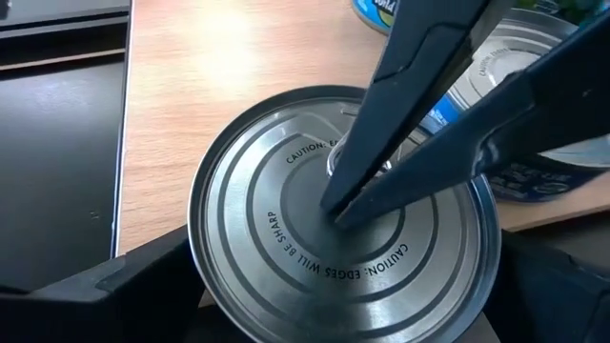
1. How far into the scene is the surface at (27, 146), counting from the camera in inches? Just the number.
6.6
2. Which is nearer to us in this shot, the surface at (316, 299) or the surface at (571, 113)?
surface at (571, 113)
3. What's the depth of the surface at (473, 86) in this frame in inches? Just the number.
4.8
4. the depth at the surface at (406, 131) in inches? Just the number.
3.0
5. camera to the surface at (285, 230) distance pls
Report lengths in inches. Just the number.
3.3
